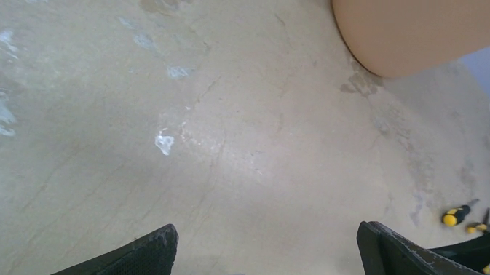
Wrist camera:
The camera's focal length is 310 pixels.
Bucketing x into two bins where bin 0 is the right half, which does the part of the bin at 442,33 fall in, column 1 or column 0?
Column 0
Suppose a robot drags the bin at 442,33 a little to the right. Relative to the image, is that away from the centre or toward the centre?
Away from the centre
